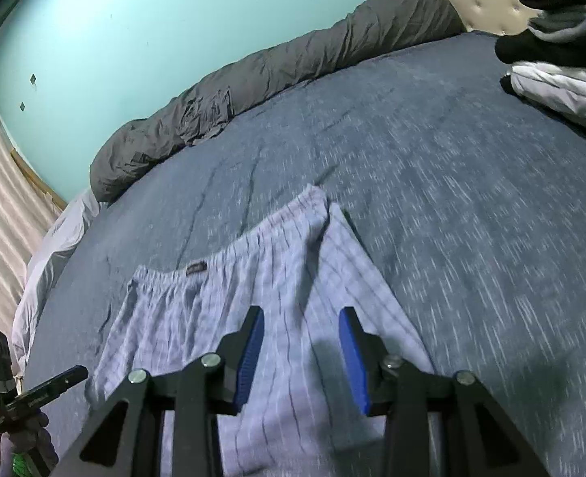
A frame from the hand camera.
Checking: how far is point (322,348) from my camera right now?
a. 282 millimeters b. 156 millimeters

b. 156 millimeters

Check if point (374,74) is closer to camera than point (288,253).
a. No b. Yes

a. No

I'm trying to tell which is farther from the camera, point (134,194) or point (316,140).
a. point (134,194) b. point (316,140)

a. point (134,194)

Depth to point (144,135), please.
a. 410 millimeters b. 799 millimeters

b. 799 millimeters

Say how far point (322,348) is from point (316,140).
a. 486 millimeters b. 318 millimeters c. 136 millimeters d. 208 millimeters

b. 318 millimeters

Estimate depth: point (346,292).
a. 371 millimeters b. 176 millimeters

b. 176 millimeters

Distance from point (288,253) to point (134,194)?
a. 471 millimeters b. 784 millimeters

b. 784 millimeters

